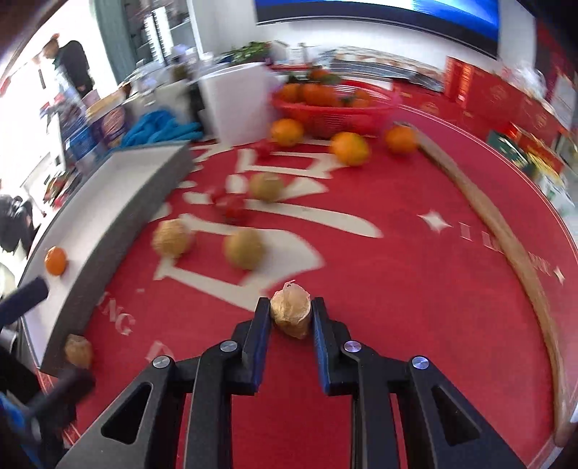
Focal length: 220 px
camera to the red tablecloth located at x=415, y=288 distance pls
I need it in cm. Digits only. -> 12.8
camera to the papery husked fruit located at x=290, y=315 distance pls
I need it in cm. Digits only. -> 10.3
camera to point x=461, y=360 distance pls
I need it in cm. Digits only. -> 9.5
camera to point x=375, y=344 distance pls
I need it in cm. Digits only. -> 11.2
